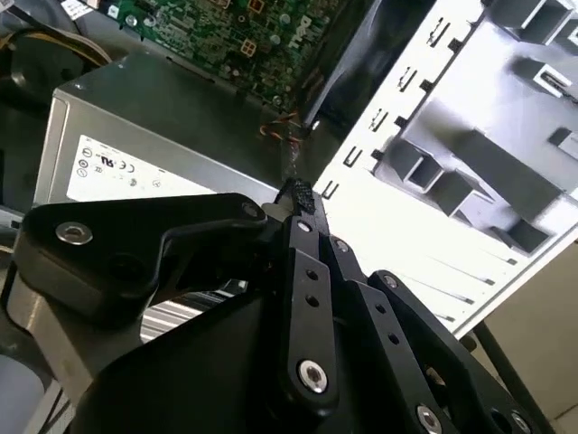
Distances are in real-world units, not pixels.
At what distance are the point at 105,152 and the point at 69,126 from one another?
0.02m

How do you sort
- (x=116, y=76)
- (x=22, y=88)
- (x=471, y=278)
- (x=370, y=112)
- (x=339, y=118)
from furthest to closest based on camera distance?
(x=471, y=278)
(x=22, y=88)
(x=116, y=76)
(x=339, y=118)
(x=370, y=112)

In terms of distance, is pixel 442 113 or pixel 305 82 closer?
pixel 305 82

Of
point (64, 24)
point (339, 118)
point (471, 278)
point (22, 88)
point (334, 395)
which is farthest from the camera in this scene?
point (471, 278)

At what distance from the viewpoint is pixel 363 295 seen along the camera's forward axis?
3.67 inches

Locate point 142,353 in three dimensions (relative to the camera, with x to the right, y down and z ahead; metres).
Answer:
(-0.024, 0.023, 0.059)

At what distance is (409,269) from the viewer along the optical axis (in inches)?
18.07

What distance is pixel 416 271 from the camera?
1.515 ft

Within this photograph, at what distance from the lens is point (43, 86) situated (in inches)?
12.55

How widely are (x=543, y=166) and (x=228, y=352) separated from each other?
427 mm

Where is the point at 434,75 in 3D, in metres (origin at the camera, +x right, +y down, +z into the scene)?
(0.136, -0.130, 0.328)

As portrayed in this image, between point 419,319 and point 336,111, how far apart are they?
12.5 cm

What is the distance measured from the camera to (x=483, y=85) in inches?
13.03

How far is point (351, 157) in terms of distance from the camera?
0.608 ft

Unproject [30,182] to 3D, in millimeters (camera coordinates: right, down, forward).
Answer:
(-165, -22, 227)

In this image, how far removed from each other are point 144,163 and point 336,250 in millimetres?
132

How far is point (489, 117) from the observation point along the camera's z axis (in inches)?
13.68

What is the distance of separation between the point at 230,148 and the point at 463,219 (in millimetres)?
304

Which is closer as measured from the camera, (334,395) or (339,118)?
(334,395)

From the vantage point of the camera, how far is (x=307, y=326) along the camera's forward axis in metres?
0.07

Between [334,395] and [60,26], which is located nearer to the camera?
[334,395]

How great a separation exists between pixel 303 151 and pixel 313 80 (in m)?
0.05

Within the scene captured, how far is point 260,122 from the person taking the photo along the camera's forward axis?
295mm
